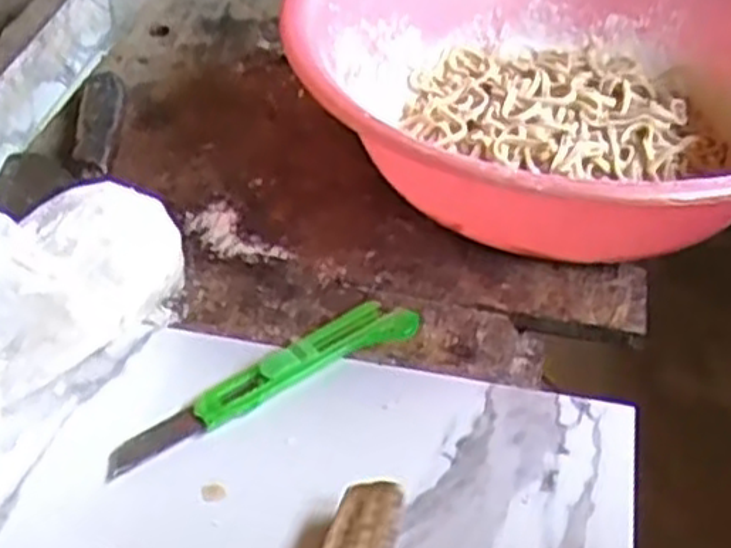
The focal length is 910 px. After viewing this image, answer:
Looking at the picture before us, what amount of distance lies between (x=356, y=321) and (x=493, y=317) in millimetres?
96

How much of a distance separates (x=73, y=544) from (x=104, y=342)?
12.5 cm

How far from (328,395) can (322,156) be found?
9.14 inches

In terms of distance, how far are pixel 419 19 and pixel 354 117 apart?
0.434 meters

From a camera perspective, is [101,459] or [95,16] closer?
[101,459]

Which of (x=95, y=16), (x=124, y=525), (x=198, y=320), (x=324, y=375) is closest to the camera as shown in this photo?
(x=124, y=525)

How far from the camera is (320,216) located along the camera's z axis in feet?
2.147

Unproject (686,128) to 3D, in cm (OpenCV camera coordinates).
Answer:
(25.4, -11.5, 70.6)

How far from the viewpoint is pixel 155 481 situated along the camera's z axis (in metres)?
0.477

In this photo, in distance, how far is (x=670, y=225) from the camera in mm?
529

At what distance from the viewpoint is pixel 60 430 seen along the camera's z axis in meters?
0.508

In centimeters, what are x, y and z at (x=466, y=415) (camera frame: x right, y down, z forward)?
(5.7, 8.0, 51.4)

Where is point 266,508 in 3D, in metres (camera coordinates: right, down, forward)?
(-0.052, 0.123, 0.479)

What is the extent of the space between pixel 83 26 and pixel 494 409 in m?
2.079

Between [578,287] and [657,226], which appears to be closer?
[657,226]

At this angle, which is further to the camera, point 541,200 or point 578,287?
point 578,287

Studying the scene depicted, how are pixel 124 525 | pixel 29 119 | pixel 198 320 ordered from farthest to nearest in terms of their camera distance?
1. pixel 29 119
2. pixel 198 320
3. pixel 124 525

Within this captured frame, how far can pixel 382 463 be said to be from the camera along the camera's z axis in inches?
19.68

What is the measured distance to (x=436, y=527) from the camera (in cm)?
46.5

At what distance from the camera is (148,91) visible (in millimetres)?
759

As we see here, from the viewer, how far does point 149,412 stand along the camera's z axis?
20.49 inches

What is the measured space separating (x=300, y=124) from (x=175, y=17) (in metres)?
0.230

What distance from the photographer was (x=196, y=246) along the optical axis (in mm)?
633
